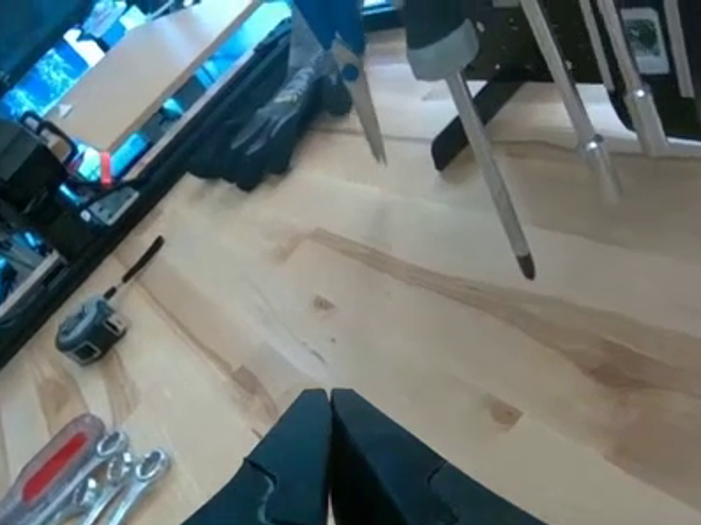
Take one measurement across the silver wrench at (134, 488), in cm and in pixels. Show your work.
Physical size: about 5.7 cm
Edges: (106, 522), (165, 451)
Size in the image = sqrt((165 - 106)^2 + (522 - 451)^2) = 92 px
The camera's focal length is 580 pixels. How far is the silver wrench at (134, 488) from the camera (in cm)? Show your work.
Distance from the camera = focal length * physical size / size in the image = 580 * 5.7 / 92 = 35.9 cm
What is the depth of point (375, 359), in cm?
30.6
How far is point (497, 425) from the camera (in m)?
0.241
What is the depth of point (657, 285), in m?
0.237
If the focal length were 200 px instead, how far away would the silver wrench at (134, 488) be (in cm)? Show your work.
Distance from the camera = focal length * physical size / size in the image = 200 * 5.7 / 92 = 12.4 cm
